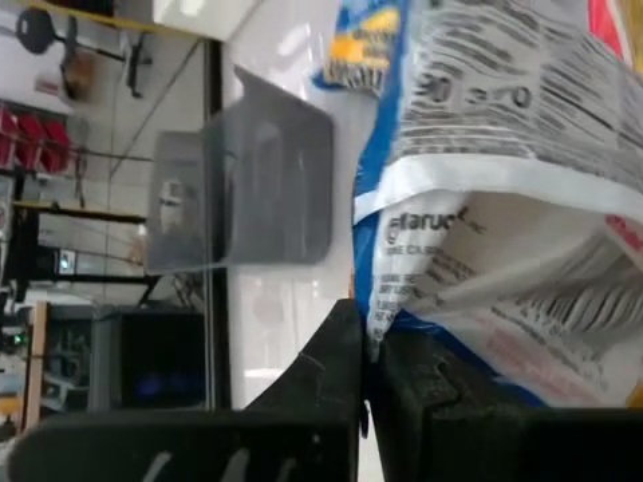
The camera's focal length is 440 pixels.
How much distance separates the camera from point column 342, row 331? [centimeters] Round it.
Maybe 8 centimeters.

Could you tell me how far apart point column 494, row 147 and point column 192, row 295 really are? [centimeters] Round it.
270 centimeters or so.

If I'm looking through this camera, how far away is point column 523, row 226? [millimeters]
It's 91 millimeters away.

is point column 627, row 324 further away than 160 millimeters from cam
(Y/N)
N

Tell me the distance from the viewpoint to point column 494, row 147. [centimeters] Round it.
It's about 8 centimeters away.

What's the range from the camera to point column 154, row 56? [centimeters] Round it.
The camera is 398 centimeters from point column 154, row 56.

